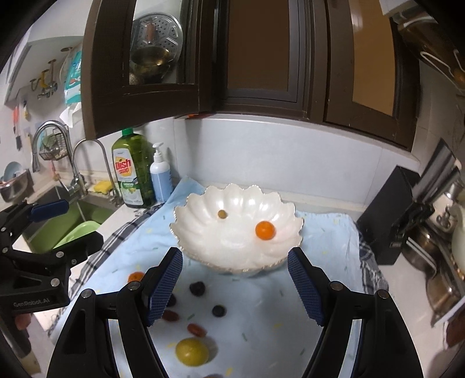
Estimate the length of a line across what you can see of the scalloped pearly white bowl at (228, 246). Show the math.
Physical size: about 27.2 cm
Edge pixels: (171, 223), (299, 233)
Size in pixels = sqrt((299 - 171)^2 + (233 - 223)^2) = 128 px
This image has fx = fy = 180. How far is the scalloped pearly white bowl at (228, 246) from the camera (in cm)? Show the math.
Distance from the camera = focal length * physical size / size in pixels = 180 * 27.2 / 128 = 38.2 cm
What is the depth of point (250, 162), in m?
0.478
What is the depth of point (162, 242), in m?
0.393
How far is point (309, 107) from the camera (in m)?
0.434
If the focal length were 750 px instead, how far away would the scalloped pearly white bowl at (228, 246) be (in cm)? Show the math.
Distance from the camera = focal length * physical size / size in pixels = 750 * 27.2 / 128 = 159.4 cm
